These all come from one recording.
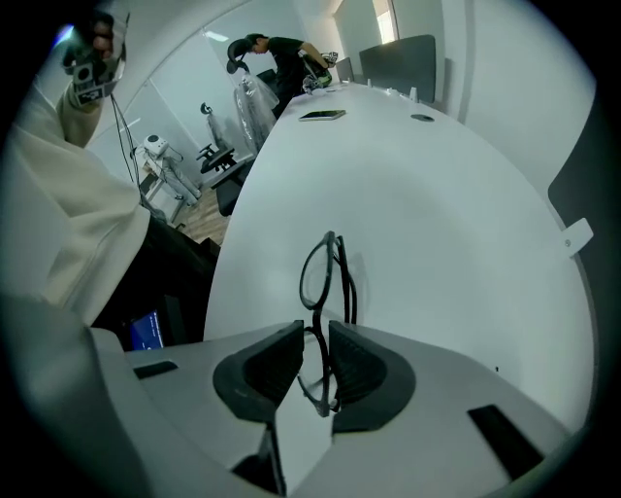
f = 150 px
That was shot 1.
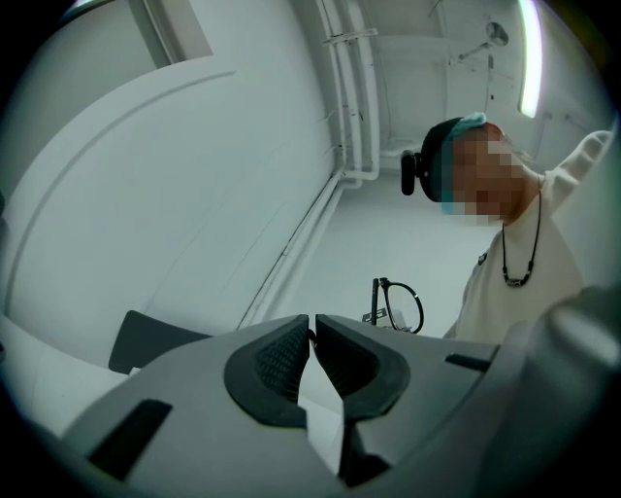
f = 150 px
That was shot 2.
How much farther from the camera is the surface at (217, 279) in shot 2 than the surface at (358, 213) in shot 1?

41.5 centimetres

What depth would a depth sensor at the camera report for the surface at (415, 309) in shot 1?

10.8 centimetres

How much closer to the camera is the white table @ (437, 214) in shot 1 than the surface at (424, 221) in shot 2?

103.9 centimetres

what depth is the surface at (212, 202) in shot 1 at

207.1 centimetres

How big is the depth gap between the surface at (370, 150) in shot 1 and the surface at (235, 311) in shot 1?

7.6 centimetres

